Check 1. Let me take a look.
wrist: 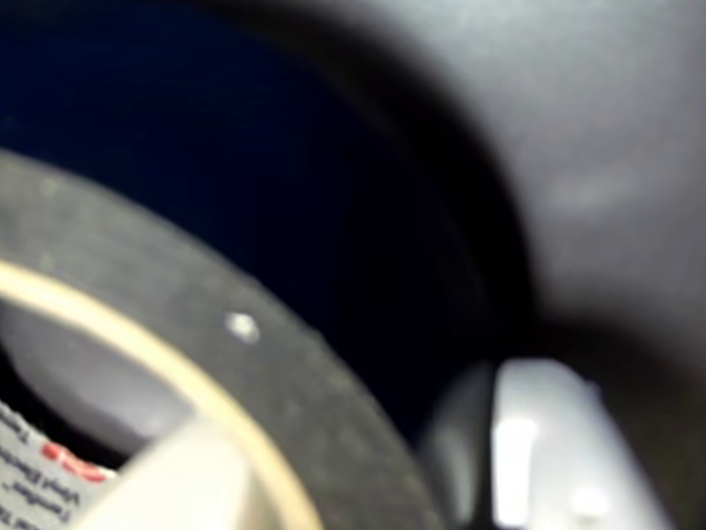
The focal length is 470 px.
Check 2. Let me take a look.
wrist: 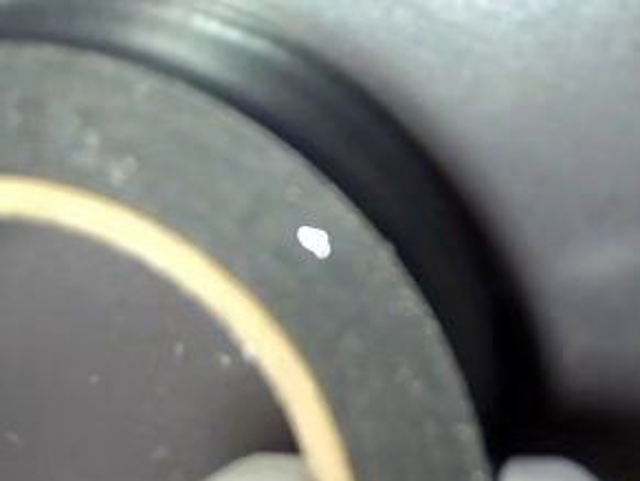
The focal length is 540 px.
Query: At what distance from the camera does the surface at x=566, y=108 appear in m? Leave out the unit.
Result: 0.112
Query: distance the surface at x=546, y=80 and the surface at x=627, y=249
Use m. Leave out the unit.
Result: 0.039
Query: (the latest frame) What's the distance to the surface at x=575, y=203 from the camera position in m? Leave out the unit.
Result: 0.112
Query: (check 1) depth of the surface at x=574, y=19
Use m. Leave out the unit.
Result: 0.094
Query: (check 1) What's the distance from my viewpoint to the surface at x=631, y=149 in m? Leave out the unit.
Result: 0.098
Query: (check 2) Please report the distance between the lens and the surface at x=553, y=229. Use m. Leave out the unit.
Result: 0.114
